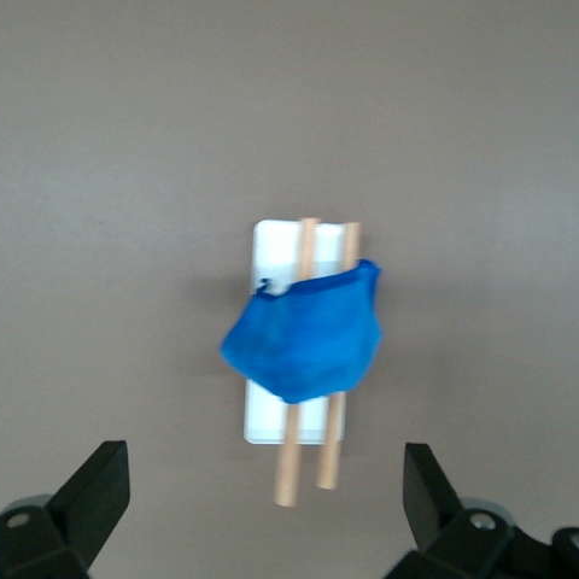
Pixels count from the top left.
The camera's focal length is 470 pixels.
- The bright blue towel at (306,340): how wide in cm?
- around 9.4 cm
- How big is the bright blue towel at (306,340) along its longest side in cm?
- around 14.2 cm
